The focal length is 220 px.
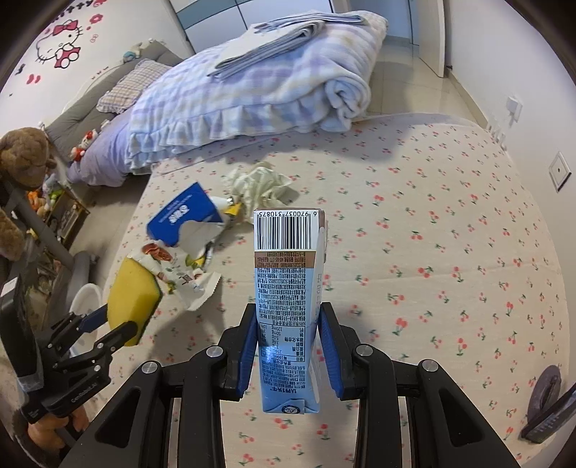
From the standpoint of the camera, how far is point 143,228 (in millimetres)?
357

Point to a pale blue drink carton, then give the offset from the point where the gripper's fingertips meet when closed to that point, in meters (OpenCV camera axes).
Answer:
(288, 299), offset (-0.002, -0.016, -0.029)

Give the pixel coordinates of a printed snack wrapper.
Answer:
(180, 277)

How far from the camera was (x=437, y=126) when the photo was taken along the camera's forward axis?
303mm

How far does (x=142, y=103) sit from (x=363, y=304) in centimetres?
67.4

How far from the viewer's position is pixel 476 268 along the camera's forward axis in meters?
0.189

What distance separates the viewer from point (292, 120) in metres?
0.310

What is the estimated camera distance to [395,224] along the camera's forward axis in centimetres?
24.1

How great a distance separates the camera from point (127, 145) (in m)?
0.458

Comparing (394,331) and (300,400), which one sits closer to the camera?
(300,400)

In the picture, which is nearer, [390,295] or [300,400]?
[300,400]

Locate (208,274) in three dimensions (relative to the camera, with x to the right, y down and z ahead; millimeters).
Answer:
(-101, 25, 261)

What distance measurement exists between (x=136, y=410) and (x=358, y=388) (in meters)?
0.072

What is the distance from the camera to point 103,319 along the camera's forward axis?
0.592 ft

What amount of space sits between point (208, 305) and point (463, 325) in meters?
0.291

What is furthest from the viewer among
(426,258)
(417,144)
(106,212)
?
(106,212)

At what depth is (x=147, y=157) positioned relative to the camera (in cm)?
47.2

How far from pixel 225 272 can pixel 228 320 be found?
0.202 ft

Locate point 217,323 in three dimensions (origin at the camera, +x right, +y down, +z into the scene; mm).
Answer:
(-84, 82, 240)
